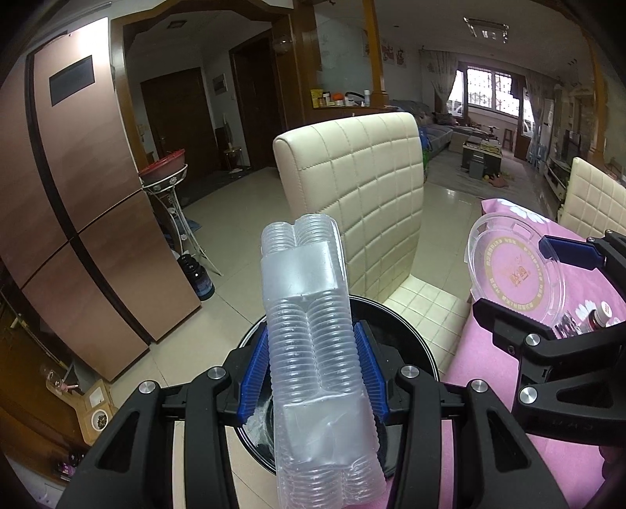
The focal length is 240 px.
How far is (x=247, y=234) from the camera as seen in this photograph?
1969 mm

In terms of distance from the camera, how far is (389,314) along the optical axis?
0.892 feet

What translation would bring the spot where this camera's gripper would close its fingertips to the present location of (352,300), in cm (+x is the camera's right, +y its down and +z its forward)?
(4.7, 0.6, 15.4)

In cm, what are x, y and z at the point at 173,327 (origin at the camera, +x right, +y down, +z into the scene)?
(-84.8, 36.9, 125.1)

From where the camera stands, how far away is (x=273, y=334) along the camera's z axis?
110 millimetres

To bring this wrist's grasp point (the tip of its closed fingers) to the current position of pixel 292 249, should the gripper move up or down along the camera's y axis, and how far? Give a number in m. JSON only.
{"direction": "up", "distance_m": 0.044}

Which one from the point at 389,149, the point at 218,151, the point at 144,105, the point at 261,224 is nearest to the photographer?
the point at 389,149

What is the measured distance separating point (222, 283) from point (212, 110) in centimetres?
332.6

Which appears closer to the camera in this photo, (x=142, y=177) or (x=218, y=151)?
(x=142, y=177)

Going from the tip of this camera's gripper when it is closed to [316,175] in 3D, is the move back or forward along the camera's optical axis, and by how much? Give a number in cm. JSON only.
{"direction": "forward", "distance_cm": 19.4}

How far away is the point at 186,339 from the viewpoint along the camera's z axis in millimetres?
1187

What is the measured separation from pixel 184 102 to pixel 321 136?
3.93m

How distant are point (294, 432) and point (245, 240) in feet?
6.29

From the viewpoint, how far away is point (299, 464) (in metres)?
0.07

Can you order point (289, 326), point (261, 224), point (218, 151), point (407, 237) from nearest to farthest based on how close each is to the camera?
point (289, 326)
point (407, 237)
point (261, 224)
point (218, 151)

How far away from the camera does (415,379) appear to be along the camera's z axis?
0.231ft

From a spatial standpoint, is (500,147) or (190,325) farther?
(500,147)

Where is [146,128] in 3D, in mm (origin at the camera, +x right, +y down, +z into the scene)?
(-2482, -2056, 2503)

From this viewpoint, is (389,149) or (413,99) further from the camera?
(413,99)

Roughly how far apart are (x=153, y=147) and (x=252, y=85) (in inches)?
67.69

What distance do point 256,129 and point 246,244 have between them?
7.191 feet

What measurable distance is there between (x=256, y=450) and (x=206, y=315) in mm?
1301

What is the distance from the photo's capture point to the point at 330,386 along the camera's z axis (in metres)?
0.09

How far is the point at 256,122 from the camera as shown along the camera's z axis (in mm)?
2964

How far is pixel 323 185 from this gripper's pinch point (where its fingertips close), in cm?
25.9

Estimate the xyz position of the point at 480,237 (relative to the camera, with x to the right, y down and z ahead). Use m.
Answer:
(0.110, -0.019, 0.131)

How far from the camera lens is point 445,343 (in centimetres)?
54.6
